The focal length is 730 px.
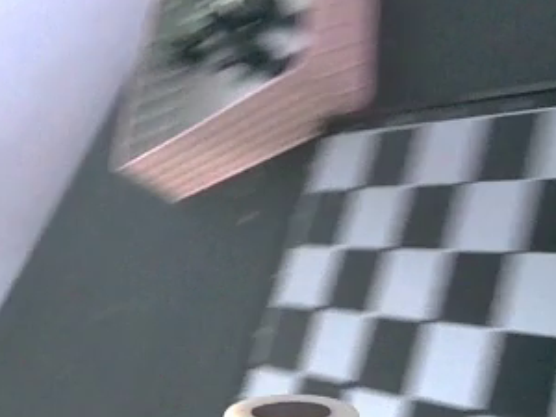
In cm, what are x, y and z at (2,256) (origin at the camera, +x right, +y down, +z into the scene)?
(-27.3, 4.8, 71.5)

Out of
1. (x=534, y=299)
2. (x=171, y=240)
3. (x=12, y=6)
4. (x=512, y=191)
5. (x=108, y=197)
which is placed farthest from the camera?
(x=12, y=6)

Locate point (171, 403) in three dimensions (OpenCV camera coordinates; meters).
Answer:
(-0.062, 0.113, 0.415)

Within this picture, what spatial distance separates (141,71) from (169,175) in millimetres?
105

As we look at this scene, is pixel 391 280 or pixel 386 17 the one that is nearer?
pixel 391 280

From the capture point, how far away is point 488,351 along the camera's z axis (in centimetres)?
27.0

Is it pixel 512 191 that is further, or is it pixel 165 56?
pixel 165 56

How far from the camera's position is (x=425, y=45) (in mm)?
396

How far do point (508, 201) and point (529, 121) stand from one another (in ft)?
0.12

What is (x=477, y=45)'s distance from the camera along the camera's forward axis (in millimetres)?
368

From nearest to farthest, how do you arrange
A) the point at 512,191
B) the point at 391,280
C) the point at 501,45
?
the point at 512,191 → the point at 391,280 → the point at 501,45

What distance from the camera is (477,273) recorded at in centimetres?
28.9

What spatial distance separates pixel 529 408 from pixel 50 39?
0.58 metres

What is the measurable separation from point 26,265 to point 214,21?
0.921ft

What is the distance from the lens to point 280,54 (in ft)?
1.59

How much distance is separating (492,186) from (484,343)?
68mm

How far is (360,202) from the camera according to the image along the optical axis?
0.35 m

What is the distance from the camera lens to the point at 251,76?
0.50 metres

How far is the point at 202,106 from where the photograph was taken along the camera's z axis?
0.54 m

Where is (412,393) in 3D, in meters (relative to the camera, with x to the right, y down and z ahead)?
(0.053, 0.074, 0.285)

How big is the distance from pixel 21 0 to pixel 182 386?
0.42 metres

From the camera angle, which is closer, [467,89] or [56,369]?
[467,89]

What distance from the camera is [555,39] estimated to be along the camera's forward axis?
1.098 feet
